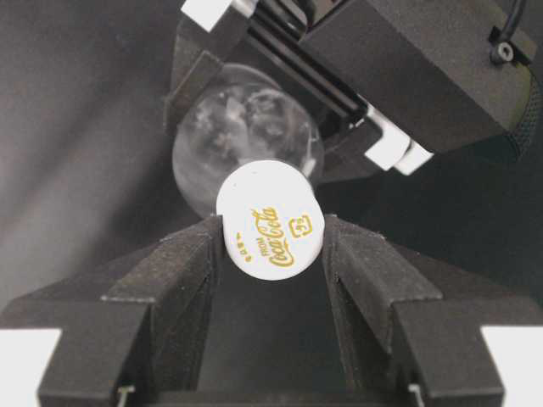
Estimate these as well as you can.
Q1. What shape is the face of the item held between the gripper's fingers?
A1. Round

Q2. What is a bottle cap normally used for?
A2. Closing a bottle

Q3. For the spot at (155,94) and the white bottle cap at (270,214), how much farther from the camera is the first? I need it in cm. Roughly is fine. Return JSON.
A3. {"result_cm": 16}

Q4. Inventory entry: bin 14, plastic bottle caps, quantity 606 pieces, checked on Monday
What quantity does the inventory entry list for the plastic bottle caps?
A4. 606 pieces

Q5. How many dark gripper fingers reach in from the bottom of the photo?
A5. Two

